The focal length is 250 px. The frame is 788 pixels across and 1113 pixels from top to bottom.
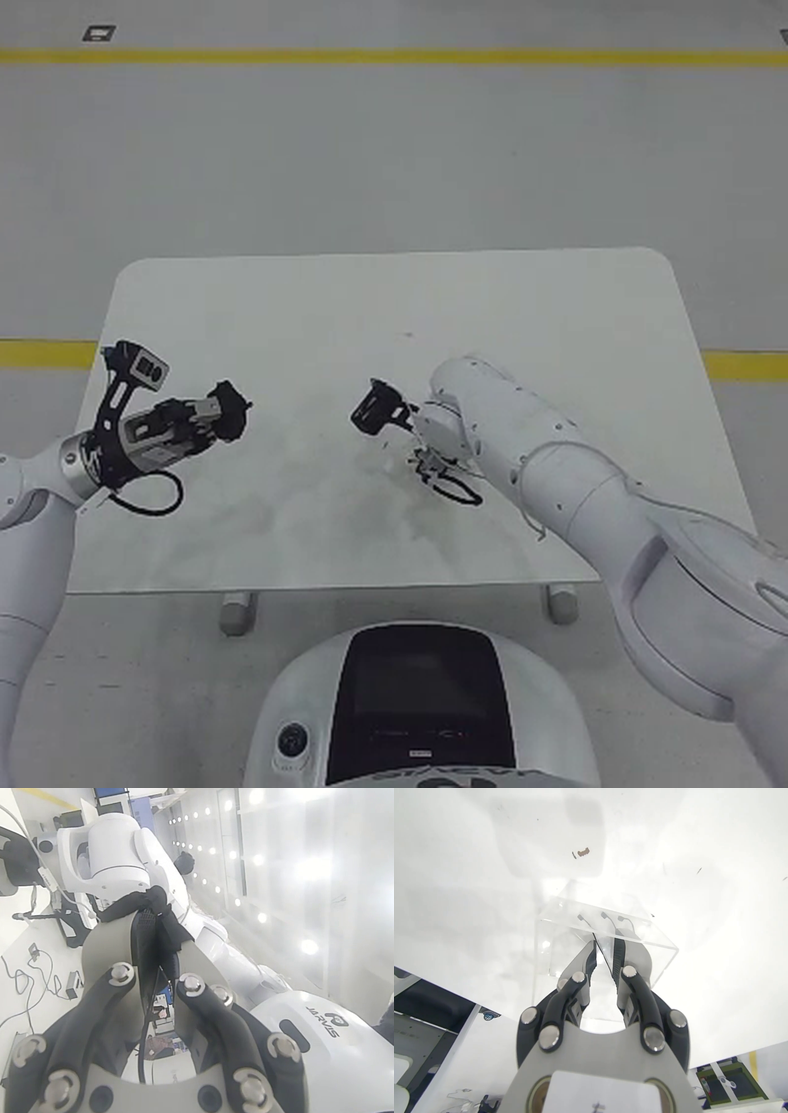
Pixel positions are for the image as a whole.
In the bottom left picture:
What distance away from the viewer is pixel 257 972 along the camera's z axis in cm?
68.6

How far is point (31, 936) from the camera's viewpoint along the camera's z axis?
175.8 centimetres

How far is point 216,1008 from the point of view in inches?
3.49

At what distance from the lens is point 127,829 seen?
298mm

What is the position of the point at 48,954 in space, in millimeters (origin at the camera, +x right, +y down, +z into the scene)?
(-1261, 24, 1988)

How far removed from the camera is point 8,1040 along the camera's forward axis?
136.5 cm

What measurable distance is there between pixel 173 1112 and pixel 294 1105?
0.031 meters

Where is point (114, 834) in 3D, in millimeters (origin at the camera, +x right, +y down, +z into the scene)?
(-106, -149, 292)

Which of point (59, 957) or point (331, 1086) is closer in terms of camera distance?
point (331, 1086)

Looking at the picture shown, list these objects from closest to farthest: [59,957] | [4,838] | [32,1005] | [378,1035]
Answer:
[4,838], [378,1035], [32,1005], [59,957]

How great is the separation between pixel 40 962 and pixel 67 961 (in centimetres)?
52.7

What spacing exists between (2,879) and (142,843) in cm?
17.3

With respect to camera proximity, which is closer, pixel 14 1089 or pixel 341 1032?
pixel 14 1089

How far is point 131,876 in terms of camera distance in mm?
292

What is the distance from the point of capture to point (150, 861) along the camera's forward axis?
30.5 centimetres

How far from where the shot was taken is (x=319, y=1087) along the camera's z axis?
0.422 metres

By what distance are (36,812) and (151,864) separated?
9.267 feet
